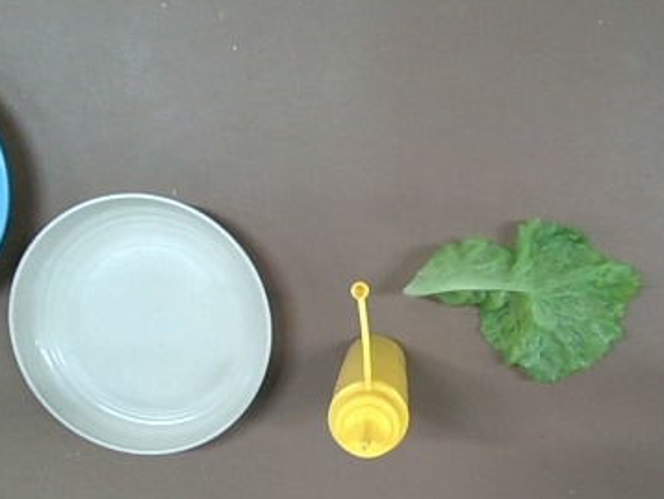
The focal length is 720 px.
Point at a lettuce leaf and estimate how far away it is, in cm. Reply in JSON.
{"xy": [551, 297], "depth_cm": 53.5}
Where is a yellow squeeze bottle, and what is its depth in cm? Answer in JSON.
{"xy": [370, 405], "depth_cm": 41.5}
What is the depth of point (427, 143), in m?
0.533
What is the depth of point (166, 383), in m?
0.560
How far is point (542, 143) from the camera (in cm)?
53.3
